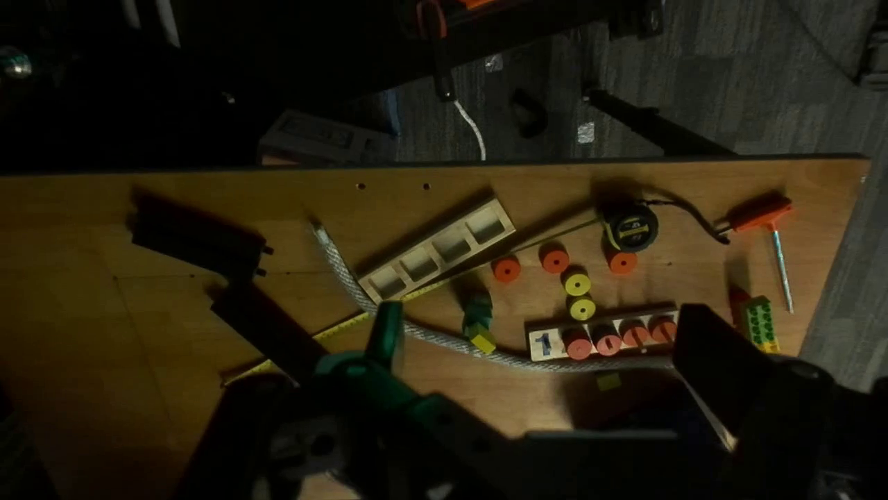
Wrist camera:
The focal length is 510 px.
width of the tape measure at pixel column 630, row 221? -> 2.5 inches
